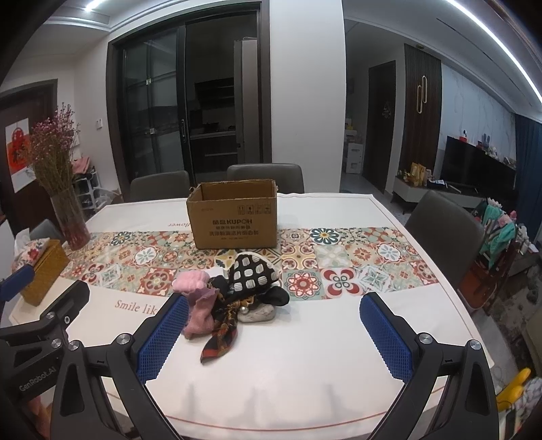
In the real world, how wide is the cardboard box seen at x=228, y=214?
roughly 22.9 cm
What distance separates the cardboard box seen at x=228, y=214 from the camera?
roughly 51.2 cm
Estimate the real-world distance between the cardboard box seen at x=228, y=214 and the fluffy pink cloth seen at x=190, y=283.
roughly 20.3 cm
